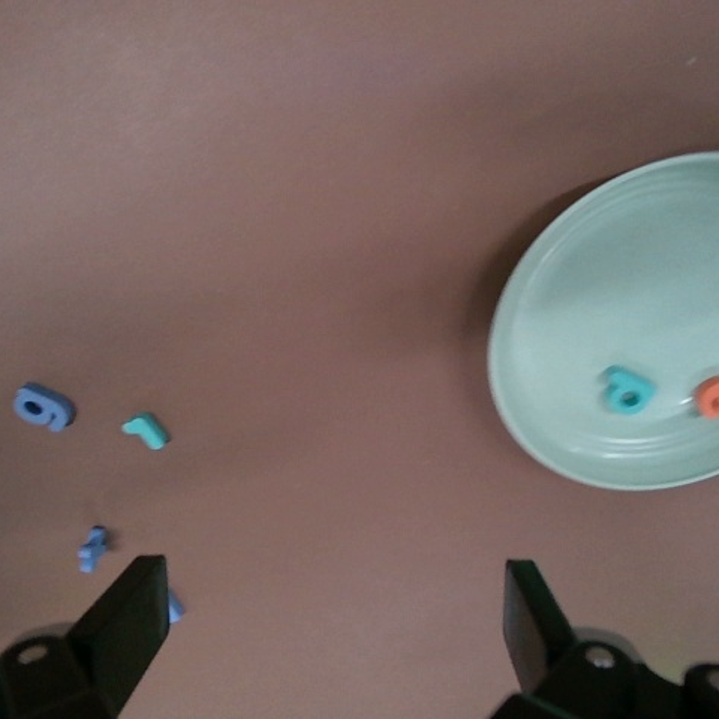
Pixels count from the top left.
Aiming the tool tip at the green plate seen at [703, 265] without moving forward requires 0.19 m right and 0.09 m up.
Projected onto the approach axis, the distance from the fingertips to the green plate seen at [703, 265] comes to 0.16 m.
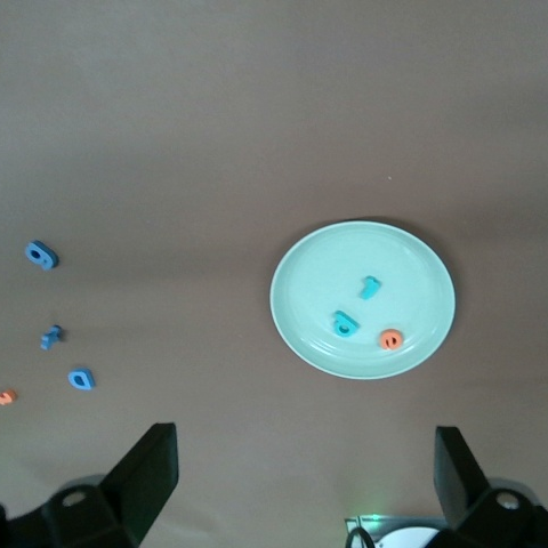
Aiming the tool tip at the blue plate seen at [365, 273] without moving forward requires 0.04 m right and 0.03 m up.
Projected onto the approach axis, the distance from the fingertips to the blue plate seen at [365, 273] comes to 0.32 m.
